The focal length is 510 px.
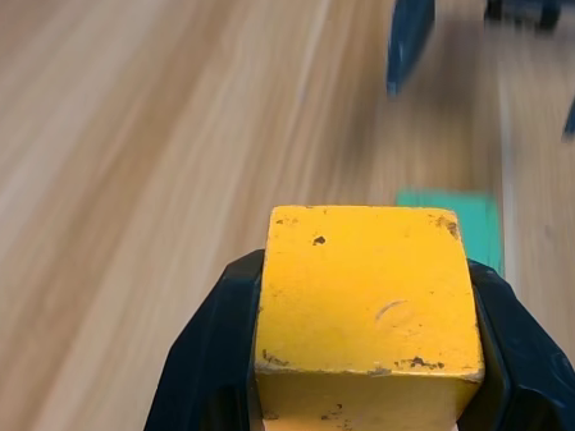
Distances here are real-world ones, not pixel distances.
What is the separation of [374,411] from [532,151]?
11.09 inches

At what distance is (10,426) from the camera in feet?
0.79

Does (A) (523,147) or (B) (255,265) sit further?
(A) (523,147)

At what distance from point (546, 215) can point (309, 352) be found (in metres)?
0.25

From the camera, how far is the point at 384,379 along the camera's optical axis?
3.33 inches

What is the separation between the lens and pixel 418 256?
0.10 metres

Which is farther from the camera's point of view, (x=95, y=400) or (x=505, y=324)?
(x=95, y=400)

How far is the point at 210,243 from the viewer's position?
0.983 feet

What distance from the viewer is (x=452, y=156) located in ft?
1.07

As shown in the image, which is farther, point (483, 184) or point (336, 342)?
point (483, 184)

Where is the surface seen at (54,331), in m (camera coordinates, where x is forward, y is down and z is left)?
(0.271, 0.063, 0.124)

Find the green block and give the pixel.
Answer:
[465, 224]

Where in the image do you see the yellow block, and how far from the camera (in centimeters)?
(366,310), 9.2 centimeters

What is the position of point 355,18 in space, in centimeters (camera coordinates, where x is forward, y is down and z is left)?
(42.9, -16.6, -5.7)

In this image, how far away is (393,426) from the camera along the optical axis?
0.10m

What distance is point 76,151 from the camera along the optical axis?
0.35 metres

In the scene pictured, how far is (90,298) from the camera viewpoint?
0.28 metres

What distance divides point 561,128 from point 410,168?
0.11m

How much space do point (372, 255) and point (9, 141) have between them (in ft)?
1.13
